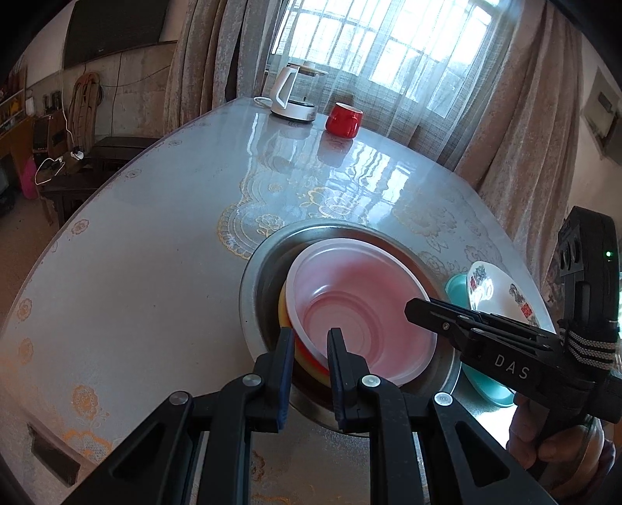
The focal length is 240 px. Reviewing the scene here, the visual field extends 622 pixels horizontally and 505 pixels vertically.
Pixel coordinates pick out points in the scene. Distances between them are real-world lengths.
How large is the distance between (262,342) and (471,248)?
0.46m

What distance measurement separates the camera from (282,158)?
15.13 inches

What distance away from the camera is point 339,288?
203mm

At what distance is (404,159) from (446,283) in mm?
501

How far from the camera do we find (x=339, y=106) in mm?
512

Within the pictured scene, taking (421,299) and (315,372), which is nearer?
(315,372)

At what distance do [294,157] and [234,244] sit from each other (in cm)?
24.9

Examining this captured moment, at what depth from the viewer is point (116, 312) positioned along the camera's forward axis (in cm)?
14.7

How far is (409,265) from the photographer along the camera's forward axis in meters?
0.21

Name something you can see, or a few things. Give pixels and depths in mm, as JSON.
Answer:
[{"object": "pink bowl", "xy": [362, 303], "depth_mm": 205}, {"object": "steel basin", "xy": [253, 280], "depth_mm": 146}, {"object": "red bowl", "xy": [307, 357], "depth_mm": 123}]

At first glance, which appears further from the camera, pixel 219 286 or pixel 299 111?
pixel 299 111

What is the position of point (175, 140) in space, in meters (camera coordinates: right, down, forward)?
(-0.248, -0.245, 0.345)

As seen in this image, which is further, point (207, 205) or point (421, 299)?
point (207, 205)

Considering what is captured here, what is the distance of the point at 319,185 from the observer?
1.154 feet

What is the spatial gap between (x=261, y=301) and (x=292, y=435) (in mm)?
97

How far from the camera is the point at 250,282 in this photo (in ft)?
0.47

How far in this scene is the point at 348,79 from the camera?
32.48 inches

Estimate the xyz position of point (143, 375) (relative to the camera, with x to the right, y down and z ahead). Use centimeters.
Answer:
(-11.8, 7.5, 12.8)
